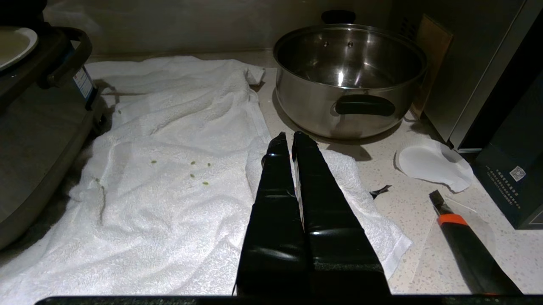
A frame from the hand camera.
The span of the steel pan at (323, 105) from edge to edge is 21 cm.
Of the white towel at (170, 127) and the steel pan at (323, 105), the lower depth value goes to the steel pan.
The estimated distance from the steel pan at (323, 105) to the white towel at (170, 127) is 25 cm.
